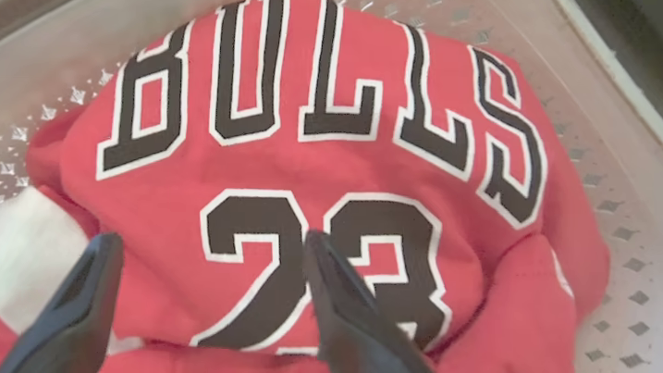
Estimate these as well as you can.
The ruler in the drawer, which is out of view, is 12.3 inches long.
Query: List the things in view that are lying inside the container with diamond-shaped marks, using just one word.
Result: Clothing
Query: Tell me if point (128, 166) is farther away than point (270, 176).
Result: no
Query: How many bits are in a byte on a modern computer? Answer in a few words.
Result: Eight bits
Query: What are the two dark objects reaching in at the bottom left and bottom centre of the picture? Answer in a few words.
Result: The gripper's fingers
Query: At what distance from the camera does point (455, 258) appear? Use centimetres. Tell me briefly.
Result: The z-distance from the camera to point (455, 258) is 17.2 centimeters.
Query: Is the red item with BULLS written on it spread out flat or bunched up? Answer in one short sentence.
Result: It is bunched up, with its lettering facing the camera.
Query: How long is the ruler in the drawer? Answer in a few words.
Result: 12.3 inches
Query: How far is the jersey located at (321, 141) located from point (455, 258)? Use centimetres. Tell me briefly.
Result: The actual distance between the jersey located at (321, 141) and point (455, 258) is close to 6.4 centimeters.
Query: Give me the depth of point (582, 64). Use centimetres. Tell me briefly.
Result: Measured from the camera, point (582, 64) is 19.3 centimeters away.
